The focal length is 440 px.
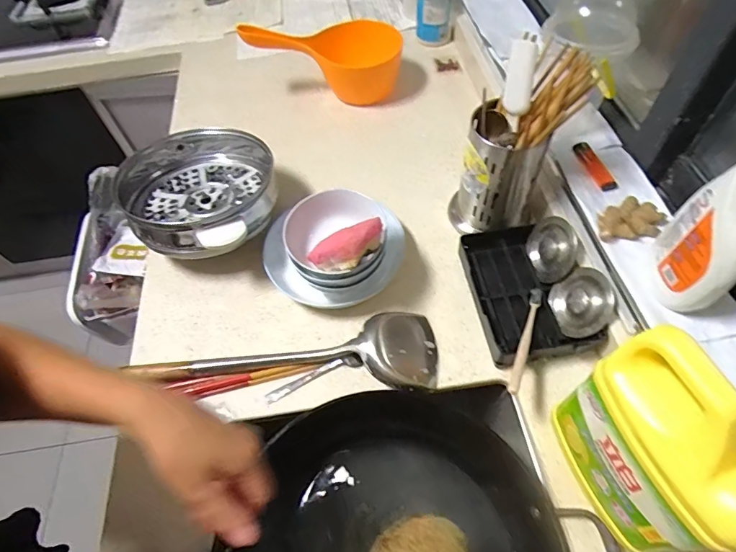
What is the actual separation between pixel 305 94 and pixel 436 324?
57.9 centimetres

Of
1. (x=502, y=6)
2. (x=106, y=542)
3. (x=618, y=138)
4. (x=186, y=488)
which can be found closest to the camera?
(x=186, y=488)

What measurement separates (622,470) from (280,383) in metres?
0.37

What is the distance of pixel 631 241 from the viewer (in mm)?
526

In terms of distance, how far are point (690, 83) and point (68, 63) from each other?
118.2 cm

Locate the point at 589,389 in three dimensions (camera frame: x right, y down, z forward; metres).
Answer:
(0.196, 0.100, 0.386)

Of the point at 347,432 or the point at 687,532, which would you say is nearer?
the point at 687,532

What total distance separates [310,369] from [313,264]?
13.1 cm

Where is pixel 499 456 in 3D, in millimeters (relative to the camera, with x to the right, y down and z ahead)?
(154, 212, 513)

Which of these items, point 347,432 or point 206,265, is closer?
point 347,432

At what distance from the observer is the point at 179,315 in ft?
1.97

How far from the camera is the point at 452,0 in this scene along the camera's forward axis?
0.90 m

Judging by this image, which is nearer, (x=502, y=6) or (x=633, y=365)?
(x=633, y=365)

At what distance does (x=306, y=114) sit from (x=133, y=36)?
1.395 ft

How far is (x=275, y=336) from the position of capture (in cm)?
57.7

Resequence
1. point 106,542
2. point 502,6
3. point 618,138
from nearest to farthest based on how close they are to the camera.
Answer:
point 106,542 < point 618,138 < point 502,6

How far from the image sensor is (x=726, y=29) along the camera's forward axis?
0.44 meters

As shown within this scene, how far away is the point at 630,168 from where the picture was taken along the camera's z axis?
59.8 centimetres

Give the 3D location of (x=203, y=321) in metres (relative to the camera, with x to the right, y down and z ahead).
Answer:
(-0.224, 0.062, 0.595)

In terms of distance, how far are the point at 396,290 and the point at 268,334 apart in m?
0.18

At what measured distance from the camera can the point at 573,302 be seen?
535 mm

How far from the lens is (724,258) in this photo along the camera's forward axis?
400 millimetres

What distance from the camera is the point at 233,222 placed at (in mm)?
569
